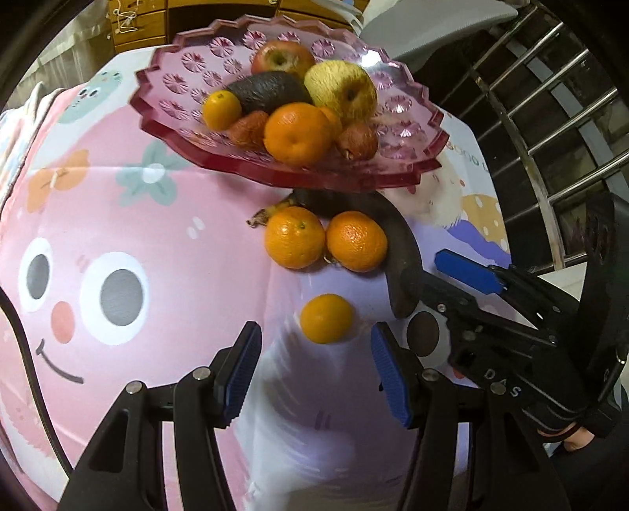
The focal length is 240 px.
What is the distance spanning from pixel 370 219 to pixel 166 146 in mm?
189

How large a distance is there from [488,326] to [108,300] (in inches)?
9.56

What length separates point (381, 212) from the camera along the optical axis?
0.577 ft

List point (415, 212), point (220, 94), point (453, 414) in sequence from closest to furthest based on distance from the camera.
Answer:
1. point (453, 414)
2. point (220, 94)
3. point (415, 212)

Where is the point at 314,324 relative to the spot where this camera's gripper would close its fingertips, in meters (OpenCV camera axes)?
(0.001, 0.001, 0.016)

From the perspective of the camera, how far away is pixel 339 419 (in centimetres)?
15.7

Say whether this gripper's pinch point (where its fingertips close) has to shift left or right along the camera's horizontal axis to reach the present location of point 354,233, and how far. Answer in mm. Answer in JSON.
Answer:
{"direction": "right", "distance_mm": 27}

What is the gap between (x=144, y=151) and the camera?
0.16 meters

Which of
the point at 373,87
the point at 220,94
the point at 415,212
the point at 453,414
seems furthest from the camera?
the point at 415,212

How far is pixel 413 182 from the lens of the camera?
0.14 meters

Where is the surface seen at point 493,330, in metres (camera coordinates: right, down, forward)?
(0.092, 0.032, 0.095)

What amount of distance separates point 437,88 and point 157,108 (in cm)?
85.2

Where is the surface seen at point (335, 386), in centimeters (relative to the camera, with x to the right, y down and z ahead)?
(1.6, 8.9, 16.2)

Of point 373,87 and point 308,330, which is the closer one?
point 308,330

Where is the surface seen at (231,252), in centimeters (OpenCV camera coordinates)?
(-5.8, -1.0, 16.7)

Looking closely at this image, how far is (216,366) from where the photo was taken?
0.270 feet

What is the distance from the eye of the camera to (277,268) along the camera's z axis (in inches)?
6.81

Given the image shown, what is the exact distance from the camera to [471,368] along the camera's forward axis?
0.281 feet

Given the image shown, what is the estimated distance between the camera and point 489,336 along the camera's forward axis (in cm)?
9.5

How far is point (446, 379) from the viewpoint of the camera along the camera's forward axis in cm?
7.0

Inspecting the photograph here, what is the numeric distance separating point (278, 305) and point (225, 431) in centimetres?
10.2

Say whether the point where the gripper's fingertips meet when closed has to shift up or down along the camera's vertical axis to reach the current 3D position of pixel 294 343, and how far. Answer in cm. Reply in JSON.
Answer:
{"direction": "down", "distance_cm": 1.9}

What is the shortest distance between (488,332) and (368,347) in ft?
0.32

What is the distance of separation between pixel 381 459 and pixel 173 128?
0.30 metres

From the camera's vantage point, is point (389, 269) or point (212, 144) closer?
point (212, 144)

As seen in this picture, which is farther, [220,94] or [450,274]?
[450,274]

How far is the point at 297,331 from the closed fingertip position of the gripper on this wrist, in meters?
0.04
